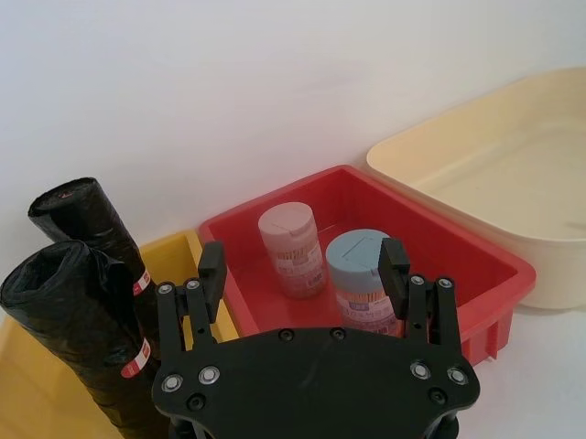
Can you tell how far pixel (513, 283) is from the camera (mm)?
221 mm.
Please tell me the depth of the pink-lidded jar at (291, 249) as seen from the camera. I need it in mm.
311 mm.
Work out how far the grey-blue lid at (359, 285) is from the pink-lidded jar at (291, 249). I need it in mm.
83 mm.
